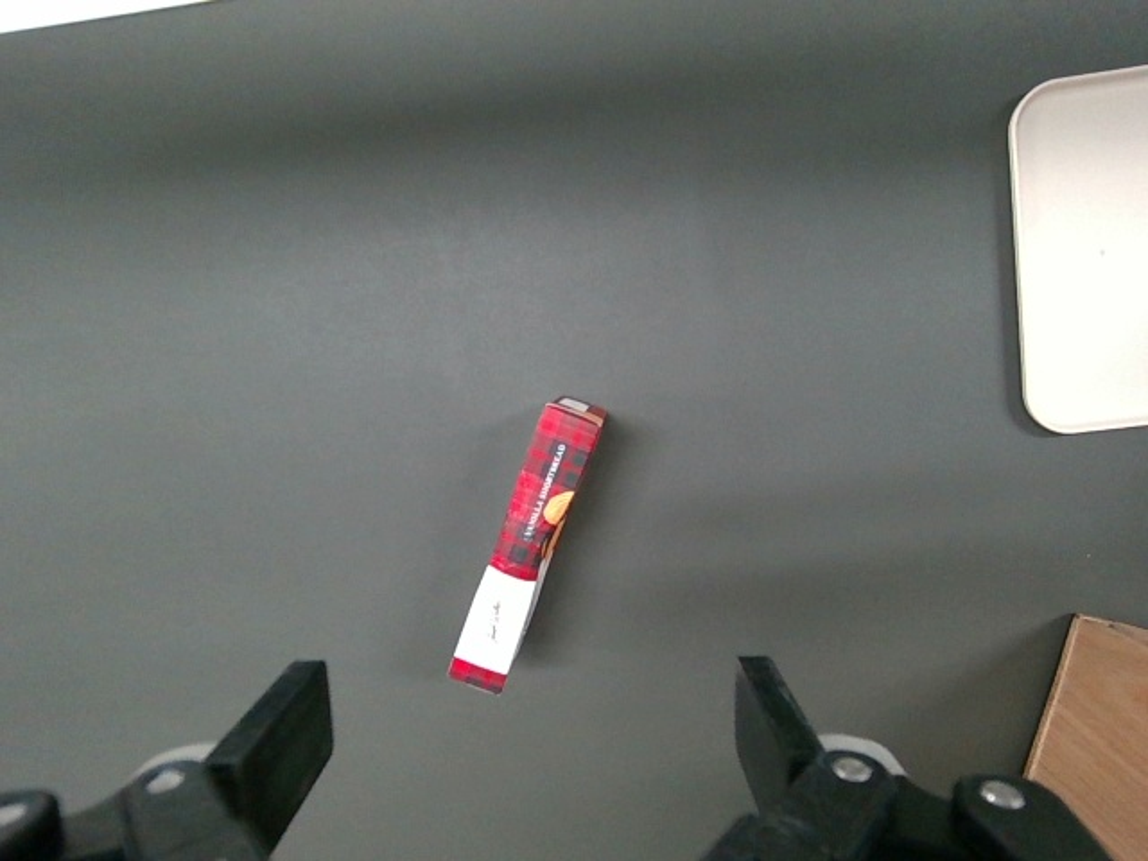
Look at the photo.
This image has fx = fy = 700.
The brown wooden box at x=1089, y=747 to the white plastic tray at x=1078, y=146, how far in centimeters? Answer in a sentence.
The straight-line distance between the brown wooden box at x=1089, y=747 and the white plastic tray at x=1078, y=146 is 45.0 centimeters.

